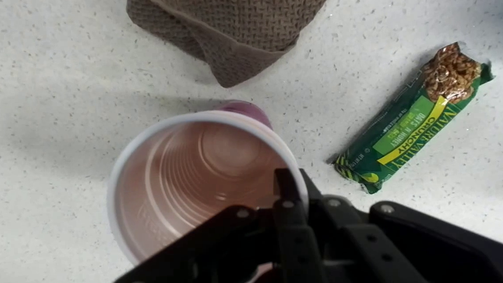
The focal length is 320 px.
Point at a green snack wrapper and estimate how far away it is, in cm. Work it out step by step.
Pixel: (431, 100)
Edges: (393, 99), (433, 137)
Size in pixels = √((433 − 393)² + (137 − 99)²) = 55 px
Actual size ≈ 4.2 cm
Depth = focal length × actual size / size in pixels = 320 × 4.2 / 55 = 24.4 cm
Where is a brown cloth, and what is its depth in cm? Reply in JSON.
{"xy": [236, 33], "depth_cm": 21.9}
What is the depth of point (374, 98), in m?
0.270
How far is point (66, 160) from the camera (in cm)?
33.1
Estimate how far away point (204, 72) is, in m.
0.276
